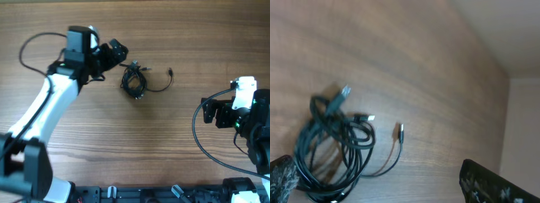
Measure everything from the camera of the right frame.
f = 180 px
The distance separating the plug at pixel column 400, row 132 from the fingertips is 24 cm.
